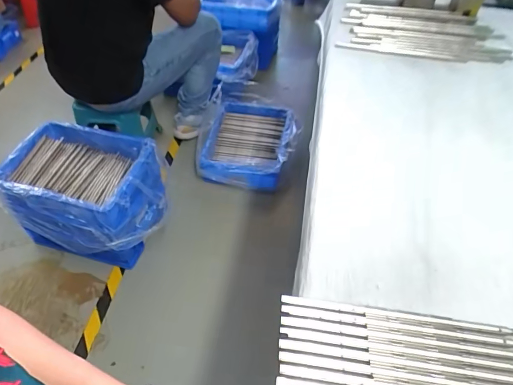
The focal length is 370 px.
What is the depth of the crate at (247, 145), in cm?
144.8
